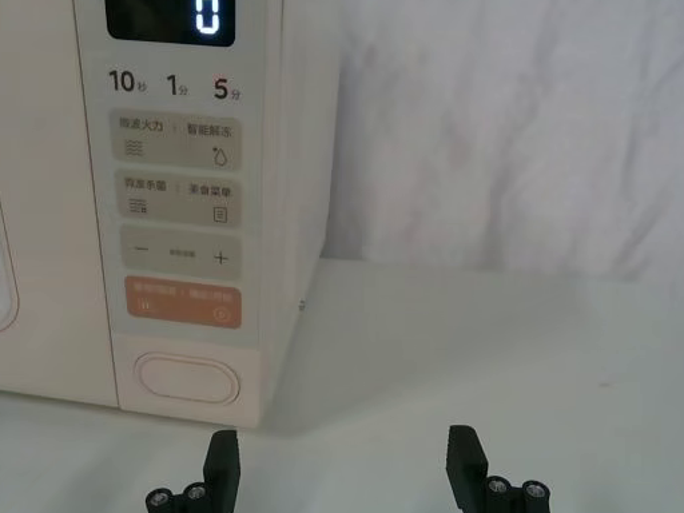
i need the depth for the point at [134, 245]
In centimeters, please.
It's 24.4 cm away.
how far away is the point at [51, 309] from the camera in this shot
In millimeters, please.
About 264 mm.
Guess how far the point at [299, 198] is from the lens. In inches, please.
It's roughly 12.7 in from the lens.
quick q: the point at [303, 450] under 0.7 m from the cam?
Yes.
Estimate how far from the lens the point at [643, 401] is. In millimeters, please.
About 363 mm from the camera.
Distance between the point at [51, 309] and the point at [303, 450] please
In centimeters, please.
My estimate is 15.5 cm.
